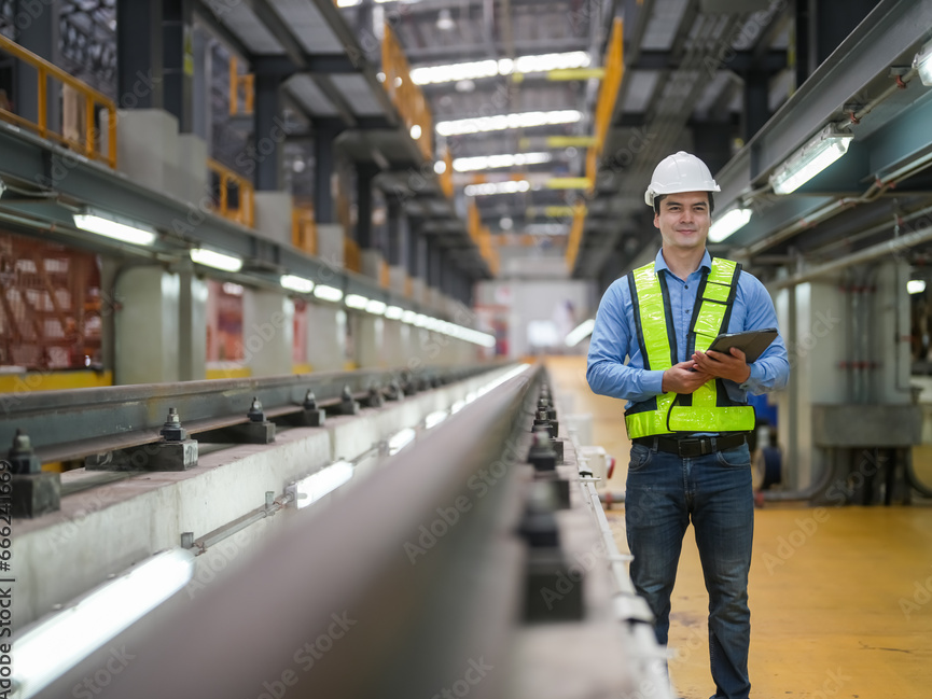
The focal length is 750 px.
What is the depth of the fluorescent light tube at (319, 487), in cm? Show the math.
Edges: (291, 500), (353, 467)
Real span ≈ 41.7 cm
Span in the image = √((353 − 291)² + (500 − 467)²) = 70 px
Distance from the camera = focal length × real span ÷ span in the image = 750 × 41.7 ÷ 70 = 446.8 cm
